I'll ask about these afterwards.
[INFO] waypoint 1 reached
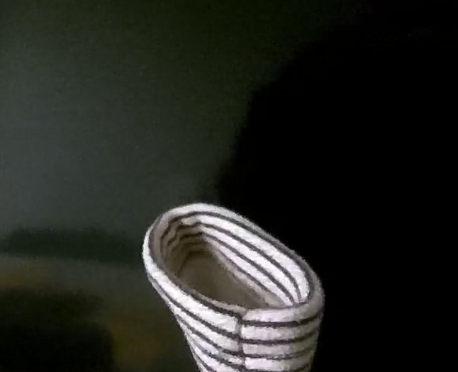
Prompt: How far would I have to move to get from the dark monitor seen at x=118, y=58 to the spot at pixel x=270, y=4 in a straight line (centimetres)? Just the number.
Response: 7.2

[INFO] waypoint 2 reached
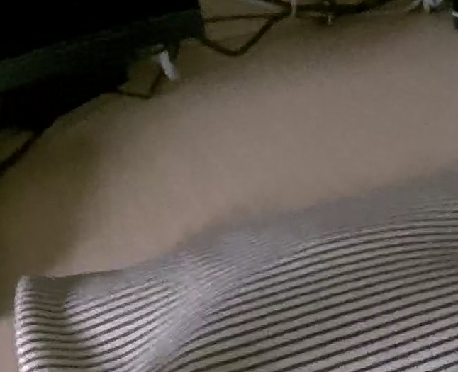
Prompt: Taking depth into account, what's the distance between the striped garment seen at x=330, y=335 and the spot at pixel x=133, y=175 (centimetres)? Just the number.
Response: 23.0

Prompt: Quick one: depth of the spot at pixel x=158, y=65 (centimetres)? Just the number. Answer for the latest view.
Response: 49.6

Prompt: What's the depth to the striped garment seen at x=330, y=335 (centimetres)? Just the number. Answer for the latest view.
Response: 15.6

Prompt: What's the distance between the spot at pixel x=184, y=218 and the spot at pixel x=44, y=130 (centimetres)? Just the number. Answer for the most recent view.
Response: 18.5

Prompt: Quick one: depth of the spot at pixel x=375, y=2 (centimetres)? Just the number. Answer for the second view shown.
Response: 58.0

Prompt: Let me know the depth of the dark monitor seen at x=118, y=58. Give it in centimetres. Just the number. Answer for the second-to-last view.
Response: 23.8

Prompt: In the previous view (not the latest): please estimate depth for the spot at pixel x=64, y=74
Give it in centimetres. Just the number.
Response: 24.4

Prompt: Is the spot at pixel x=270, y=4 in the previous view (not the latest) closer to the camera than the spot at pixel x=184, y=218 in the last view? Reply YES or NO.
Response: YES

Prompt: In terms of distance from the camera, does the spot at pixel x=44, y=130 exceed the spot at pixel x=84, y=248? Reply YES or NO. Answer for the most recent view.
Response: YES

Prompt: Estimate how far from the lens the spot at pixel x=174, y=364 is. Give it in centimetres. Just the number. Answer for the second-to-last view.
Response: 25.1

